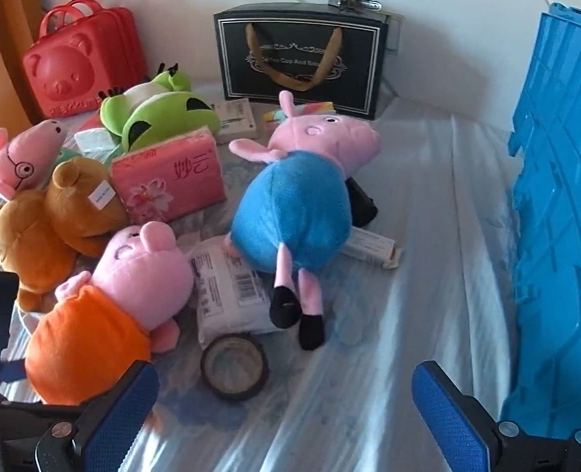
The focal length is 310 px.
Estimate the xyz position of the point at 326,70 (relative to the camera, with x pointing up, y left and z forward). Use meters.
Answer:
(0.257, -0.055, 0.428)

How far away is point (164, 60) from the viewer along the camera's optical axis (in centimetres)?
59.4

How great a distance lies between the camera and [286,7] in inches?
15.97

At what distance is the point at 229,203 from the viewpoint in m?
0.359

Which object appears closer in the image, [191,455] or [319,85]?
[191,455]

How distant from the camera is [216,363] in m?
0.239

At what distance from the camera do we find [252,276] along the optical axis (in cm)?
27.9

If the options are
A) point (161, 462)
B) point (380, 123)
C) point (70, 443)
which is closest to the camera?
point (70, 443)

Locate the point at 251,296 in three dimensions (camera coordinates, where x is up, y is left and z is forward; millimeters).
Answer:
(-53, 34, 264)

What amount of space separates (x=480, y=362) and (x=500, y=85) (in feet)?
1.729

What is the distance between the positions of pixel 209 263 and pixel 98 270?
0.104 meters

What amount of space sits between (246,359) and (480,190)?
1.243 ft

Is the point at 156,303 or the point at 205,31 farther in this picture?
the point at 205,31

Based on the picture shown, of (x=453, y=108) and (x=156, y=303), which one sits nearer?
(x=156, y=303)

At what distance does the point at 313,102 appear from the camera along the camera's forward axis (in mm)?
490

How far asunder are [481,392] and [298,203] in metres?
0.232

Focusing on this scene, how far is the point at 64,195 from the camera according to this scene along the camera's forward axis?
0.240 metres

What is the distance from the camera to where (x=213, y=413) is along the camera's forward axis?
21.4cm

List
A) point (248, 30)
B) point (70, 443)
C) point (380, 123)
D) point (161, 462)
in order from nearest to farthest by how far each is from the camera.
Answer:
point (70, 443) < point (161, 462) < point (248, 30) < point (380, 123)

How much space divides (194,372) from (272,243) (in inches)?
5.08

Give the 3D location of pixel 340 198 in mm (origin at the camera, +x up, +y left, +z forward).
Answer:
(32, -42, 256)

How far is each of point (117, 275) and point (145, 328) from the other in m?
0.050

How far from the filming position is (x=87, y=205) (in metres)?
0.252
